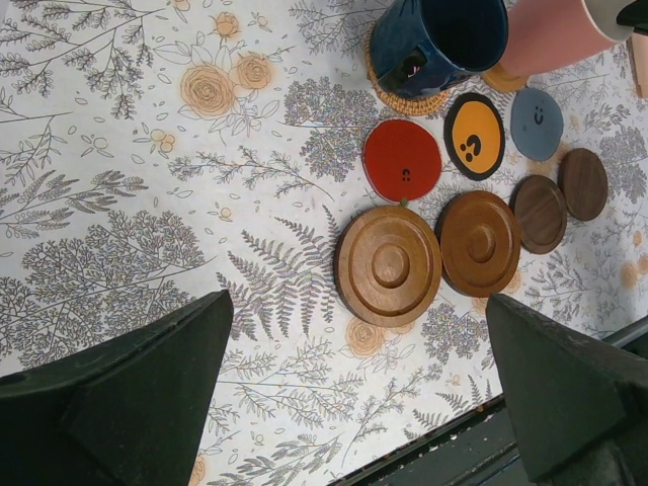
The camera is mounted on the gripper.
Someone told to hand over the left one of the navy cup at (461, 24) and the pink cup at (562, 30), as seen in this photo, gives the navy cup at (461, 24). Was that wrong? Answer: no
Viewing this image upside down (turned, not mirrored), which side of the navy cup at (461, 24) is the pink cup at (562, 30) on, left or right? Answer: left
